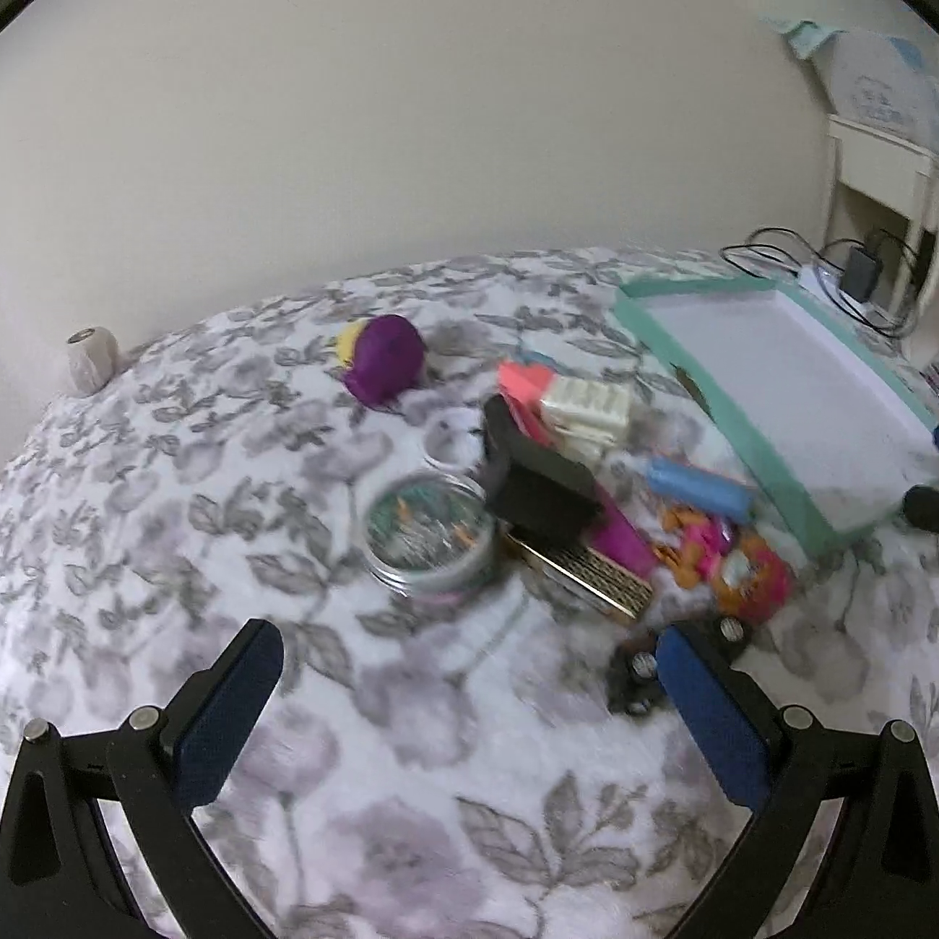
| the round tin at (426, 539)_width | 69 mm. |
